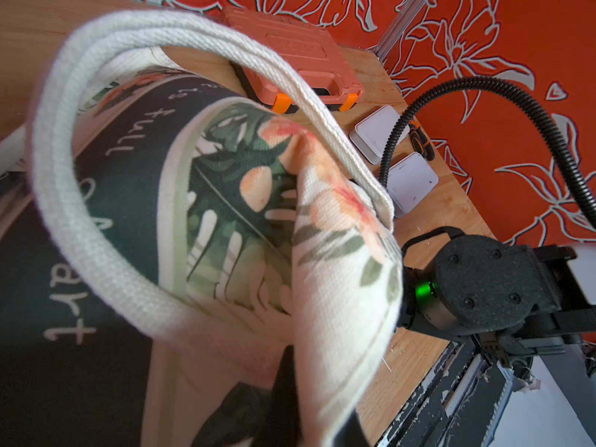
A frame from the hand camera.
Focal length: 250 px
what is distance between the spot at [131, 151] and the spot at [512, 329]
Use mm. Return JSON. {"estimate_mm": 240}
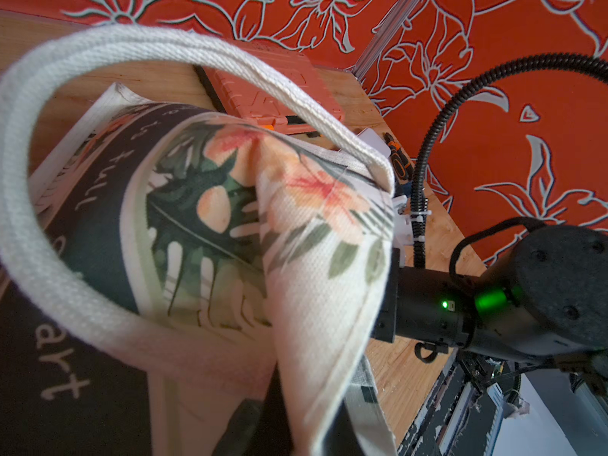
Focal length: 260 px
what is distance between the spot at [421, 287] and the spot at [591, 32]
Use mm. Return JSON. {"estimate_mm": 720}
